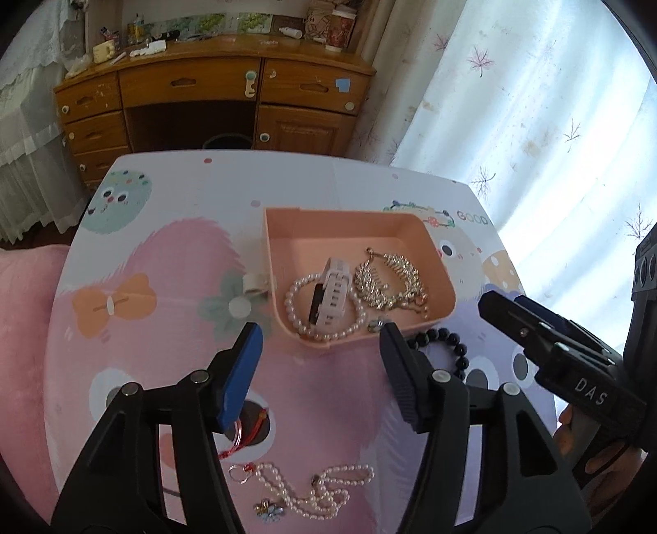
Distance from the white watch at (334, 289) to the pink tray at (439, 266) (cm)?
13.0 centimetres.
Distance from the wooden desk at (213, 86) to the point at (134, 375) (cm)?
78.4 centimetres.
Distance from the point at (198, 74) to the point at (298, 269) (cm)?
72.5 centimetres.
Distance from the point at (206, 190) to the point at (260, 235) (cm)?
10.1 centimetres.
